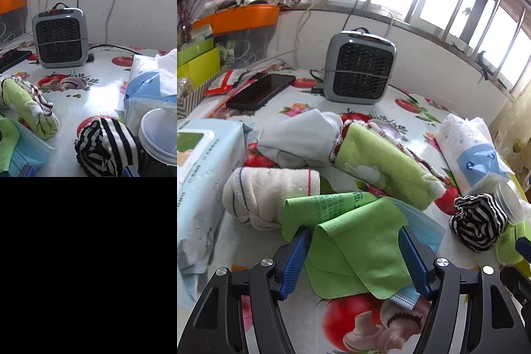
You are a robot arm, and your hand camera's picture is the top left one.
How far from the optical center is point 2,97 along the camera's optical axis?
0.868 ft

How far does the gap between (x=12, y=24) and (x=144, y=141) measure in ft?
2.379

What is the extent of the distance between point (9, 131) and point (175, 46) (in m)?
0.590

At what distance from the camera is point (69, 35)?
371mm

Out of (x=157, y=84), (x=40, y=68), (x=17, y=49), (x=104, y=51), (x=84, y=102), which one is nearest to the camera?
(x=157, y=84)

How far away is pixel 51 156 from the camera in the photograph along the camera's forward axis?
0.202 meters

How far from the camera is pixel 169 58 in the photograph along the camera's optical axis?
260mm

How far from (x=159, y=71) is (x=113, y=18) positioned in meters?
0.467

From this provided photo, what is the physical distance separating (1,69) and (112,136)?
369 millimetres

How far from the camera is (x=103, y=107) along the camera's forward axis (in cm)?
28.2

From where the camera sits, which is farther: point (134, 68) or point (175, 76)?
point (134, 68)

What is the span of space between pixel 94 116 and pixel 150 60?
0.119 metres

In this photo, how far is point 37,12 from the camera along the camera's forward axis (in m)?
0.715

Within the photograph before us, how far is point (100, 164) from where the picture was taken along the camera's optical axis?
0.571 feet

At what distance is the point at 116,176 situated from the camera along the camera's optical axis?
14.3 cm

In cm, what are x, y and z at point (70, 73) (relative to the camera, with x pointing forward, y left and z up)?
(39.3, 3.8, 3.4)

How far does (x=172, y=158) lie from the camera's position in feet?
0.425

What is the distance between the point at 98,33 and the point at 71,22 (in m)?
0.329

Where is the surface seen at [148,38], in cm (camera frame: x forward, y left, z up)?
(61.0, -21.3, 18.4)

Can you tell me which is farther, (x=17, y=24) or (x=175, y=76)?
(x=17, y=24)

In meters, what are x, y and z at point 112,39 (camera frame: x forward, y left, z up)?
(0.664, -0.090, 0.187)

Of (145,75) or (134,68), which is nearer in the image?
(145,75)

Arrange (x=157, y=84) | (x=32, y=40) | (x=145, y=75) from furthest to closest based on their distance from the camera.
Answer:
(x=32, y=40), (x=145, y=75), (x=157, y=84)
